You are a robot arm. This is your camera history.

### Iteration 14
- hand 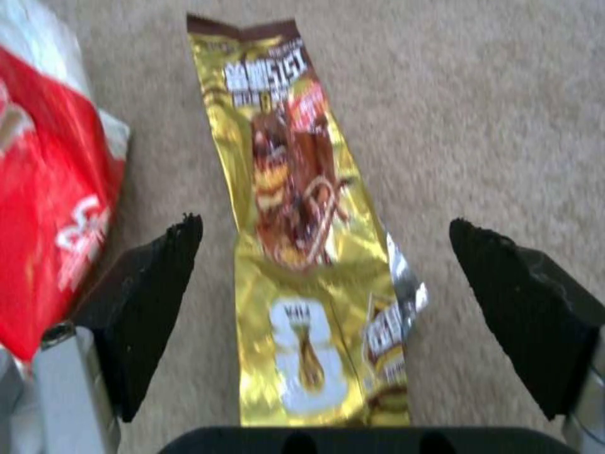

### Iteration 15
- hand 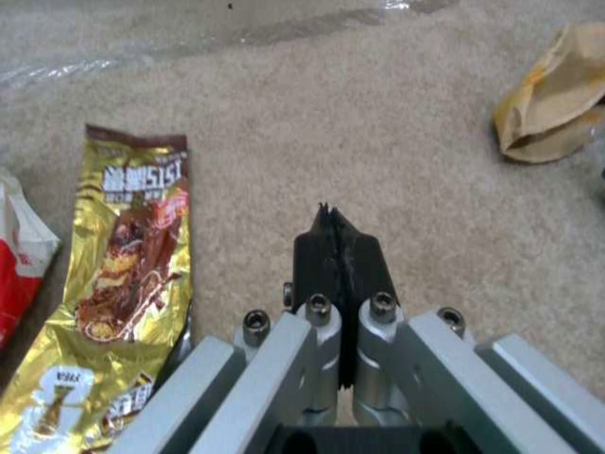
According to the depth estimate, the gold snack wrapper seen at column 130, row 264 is 19.0 centimetres from the camera.
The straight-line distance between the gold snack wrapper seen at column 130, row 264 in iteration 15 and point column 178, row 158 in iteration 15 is 8.3 centimetres.
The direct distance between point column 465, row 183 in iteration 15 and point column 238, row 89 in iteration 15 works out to 22.8 centimetres.
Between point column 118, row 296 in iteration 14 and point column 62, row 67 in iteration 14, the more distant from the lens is point column 62, row 67 in iteration 14.
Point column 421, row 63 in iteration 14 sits 19.5 centimetres from the camera.
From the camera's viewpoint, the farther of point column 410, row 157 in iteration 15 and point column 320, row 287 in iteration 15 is point column 410, row 157 in iteration 15.
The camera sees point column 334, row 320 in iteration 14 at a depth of 10.2 centimetres.
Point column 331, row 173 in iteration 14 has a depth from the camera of 14.5 centimetres.
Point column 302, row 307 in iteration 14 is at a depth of 10.4 centimetres.
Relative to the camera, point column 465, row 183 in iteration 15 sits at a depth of 26.7 centimetres.
